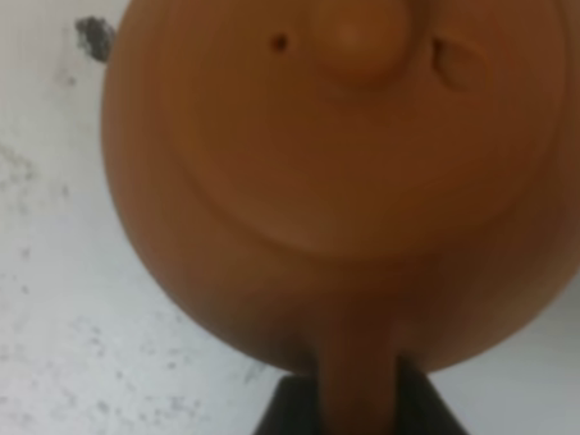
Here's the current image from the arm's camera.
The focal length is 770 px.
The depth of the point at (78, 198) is 19 cm.
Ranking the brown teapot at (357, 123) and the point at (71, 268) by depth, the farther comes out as the point at (71, 268).
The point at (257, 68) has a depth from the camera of 14 cm.
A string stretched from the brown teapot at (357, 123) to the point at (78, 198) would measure 8 cm.
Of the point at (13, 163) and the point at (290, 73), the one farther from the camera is the point at (13, 163).
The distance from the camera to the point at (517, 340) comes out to 18 cm.
